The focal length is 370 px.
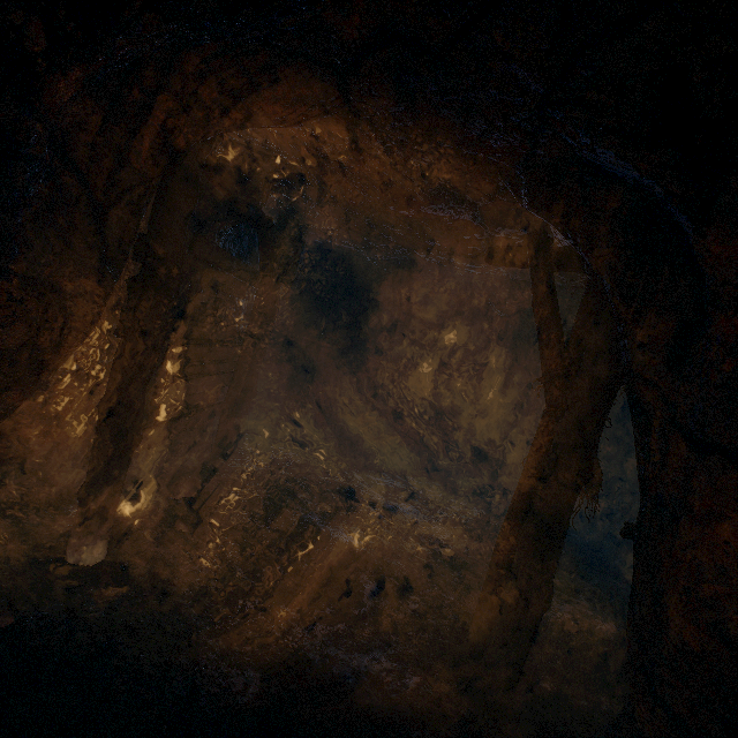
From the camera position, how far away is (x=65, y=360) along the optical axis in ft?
11.1

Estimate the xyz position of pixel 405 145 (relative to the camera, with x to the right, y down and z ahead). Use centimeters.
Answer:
(34, -209, 346)

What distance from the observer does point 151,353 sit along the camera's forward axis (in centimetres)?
339

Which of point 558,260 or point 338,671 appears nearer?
point 338,671

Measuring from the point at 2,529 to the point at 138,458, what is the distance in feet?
5.17

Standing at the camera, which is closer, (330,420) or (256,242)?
(256,242)

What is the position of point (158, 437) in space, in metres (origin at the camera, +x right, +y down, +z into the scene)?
(-2.59, 0.84, 4.54)

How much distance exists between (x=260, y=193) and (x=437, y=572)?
5760 mm

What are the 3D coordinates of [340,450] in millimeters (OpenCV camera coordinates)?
(-617, 1775, 8055)

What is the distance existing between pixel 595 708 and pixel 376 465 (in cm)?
532

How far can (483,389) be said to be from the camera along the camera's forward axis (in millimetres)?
8141

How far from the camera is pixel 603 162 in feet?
8.26

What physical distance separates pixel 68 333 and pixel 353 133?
3153 millimetres

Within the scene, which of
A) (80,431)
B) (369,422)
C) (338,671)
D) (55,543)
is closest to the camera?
(338,671)

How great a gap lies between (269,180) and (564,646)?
6838 millimetres

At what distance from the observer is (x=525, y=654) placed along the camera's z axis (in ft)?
11.2

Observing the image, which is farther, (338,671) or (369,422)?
(369,422)

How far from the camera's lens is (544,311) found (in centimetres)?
367

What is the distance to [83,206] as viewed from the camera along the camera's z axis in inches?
115

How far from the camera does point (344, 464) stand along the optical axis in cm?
799

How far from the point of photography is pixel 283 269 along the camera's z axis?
22.2 feet

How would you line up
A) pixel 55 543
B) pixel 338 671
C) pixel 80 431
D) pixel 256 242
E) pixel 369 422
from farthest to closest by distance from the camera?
pixel 369 422 > pixel 256 242 > pixel 80 431 > pixel 55 543 > pixel 338 671

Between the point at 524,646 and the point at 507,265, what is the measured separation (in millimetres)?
3917
